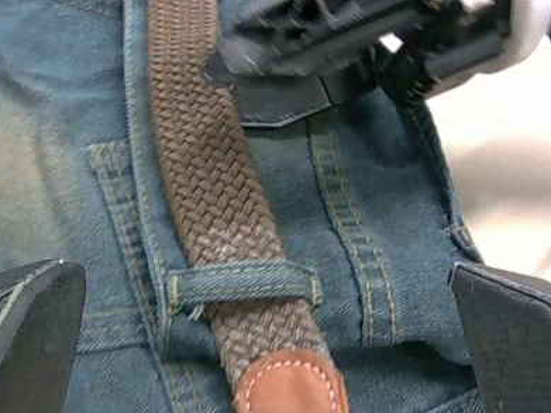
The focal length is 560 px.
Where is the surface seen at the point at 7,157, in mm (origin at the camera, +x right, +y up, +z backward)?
(-119, 22, -242)

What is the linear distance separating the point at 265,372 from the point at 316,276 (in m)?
0.041

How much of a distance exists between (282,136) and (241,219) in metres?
0.056

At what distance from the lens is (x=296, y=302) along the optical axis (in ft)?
0.634

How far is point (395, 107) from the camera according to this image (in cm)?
26.7

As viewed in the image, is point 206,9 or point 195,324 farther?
point 206,9

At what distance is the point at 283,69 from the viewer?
0.600 feet

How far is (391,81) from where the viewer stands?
0.221 metres

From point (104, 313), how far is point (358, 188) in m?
0.119

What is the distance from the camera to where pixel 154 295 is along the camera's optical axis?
7.99 inches

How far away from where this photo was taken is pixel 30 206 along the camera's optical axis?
0.744ft

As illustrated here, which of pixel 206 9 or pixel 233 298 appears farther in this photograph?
pixel 206 9

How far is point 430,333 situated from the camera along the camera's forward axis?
0.205 m

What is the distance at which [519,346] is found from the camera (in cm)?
8.1

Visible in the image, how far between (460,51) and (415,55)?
0.050 ft

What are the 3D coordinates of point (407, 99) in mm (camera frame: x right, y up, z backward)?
(51, 41, -222)

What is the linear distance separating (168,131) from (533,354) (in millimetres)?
182

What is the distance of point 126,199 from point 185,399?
9.0 cm

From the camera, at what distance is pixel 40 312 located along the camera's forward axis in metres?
0.073

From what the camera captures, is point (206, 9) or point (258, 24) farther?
point (206, 9)

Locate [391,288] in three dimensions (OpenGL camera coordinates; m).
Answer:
(0.044, -0.032, -0.214)
